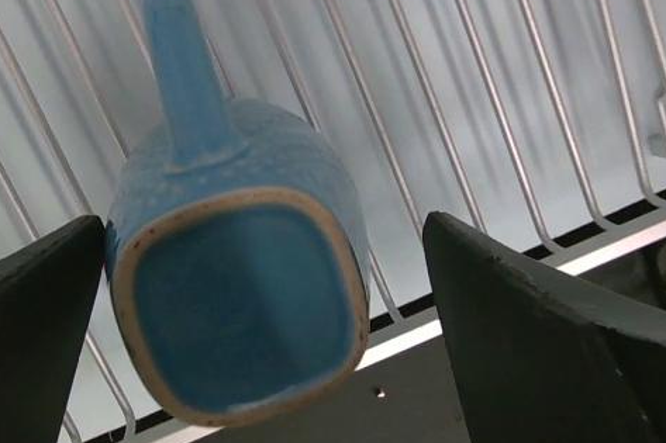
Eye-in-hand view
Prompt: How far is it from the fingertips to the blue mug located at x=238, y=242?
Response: 3.8 centimetres

